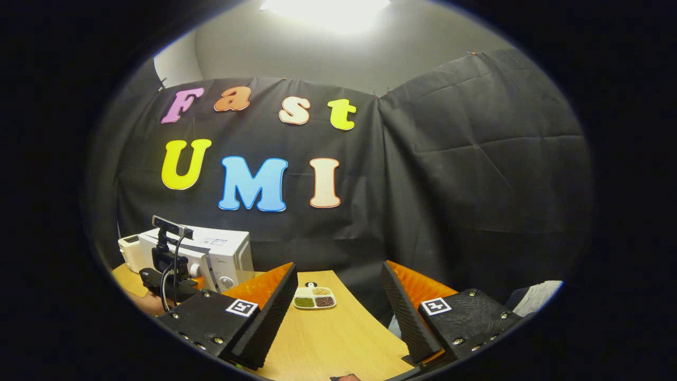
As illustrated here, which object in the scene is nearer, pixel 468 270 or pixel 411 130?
pixel 468 270

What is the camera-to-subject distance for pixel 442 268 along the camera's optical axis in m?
0.575

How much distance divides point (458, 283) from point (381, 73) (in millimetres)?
1797

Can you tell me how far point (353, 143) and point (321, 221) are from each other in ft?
1.812

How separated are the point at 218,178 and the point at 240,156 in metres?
0.171

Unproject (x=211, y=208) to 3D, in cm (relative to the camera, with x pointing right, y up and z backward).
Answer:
(-64.8, -8.2, -67.8)

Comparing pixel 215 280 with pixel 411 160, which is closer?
pixel 215 280

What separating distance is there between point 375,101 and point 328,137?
0.509m

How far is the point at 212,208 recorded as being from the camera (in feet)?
2.227

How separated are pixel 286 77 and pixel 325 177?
35.42 inches

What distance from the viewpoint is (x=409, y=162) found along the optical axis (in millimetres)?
790

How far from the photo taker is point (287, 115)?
85.7cm

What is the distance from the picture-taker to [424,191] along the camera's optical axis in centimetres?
71.0

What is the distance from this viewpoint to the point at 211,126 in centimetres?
67.5

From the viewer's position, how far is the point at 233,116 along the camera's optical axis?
28.73 inches

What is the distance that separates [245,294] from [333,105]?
1.140 m

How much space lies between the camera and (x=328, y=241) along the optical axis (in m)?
0.886

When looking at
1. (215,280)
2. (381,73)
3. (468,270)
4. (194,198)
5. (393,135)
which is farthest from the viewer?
(381,73)

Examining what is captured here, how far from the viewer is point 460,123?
1.700 ft

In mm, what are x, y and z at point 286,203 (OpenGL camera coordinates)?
(-271, -52, -835)

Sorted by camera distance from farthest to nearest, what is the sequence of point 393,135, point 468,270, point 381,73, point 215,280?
point 381,73 → point 393,135 → point 468,270 → point 215,280

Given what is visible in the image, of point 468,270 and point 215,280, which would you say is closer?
point 215,280

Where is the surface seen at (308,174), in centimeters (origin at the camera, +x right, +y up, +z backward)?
(-17.0, 11.8, -88.4)
